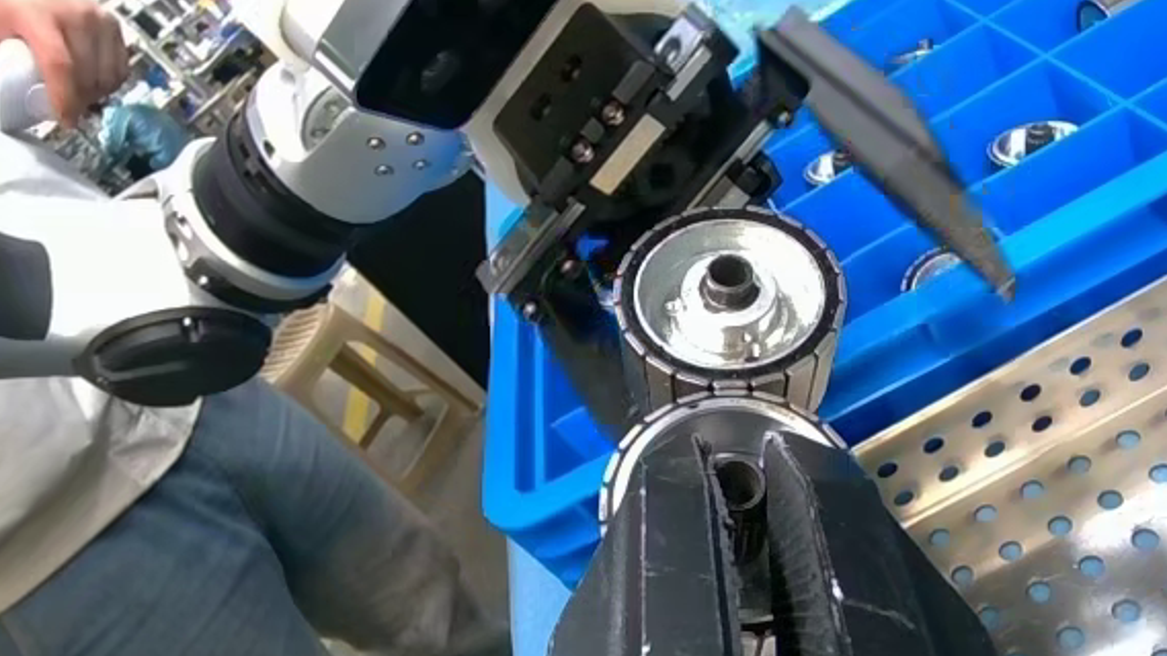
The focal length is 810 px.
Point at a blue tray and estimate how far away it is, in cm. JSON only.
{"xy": [1143, 187], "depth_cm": 20.6}
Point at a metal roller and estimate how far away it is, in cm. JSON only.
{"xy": [729, 294], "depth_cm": 11.1}
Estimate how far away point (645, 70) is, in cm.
15.8
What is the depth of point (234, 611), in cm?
61.9
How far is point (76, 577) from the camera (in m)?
0.531
